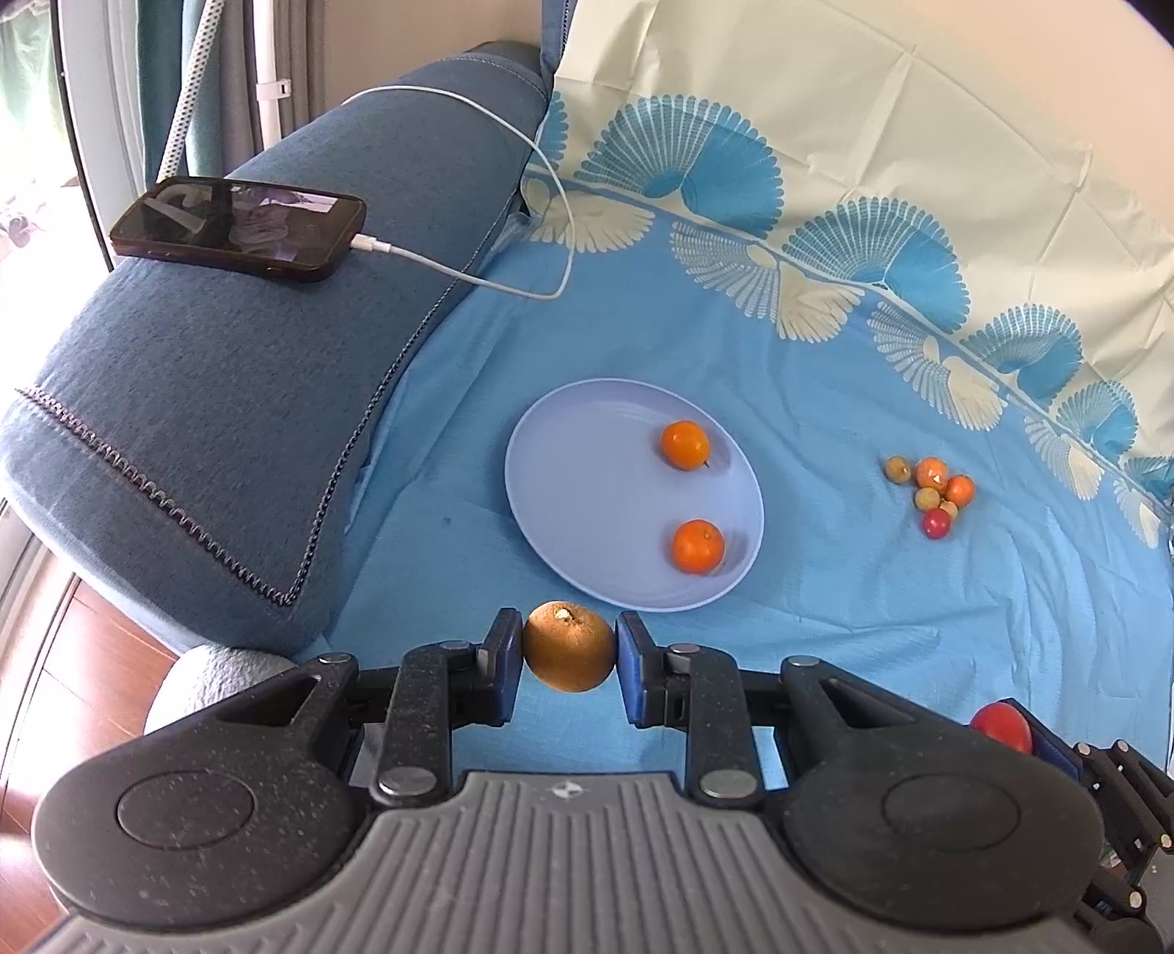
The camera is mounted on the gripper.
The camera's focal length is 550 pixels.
Reading the scene left to right like a line of text, which comes first, the red fruit at <996, 720> or the phone?

the phone

To carry something from the red fruit at <996, 720> over to the phone, which direction in the camera image does the arm travel, right or left?

left

In a depth map from this camera where larger values mean farther, would the red fruit at <996, 720> have a larger value than the phone?

no

If a sonar at the camera pinged, whose echo would come back first, the phone or the red fruit at <996, 720>?

the red fruit

If you crop this photo a little at a time from the bottom edge, which of the phone or the yellow-green fruit at <569, 643> gets cut off first?

the yellow-green fruit

Discarding the one that sits lower in the picture, which of the red fruit at <996, 720> or the phone is kept?

the phone

